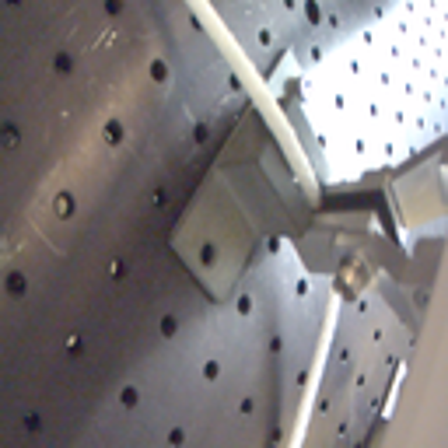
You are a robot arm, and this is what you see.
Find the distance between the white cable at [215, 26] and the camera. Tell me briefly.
Roughly 11.2 centimetres from the viewpoint.

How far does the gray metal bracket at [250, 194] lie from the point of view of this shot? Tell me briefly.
13.2 centimetres, roughly.

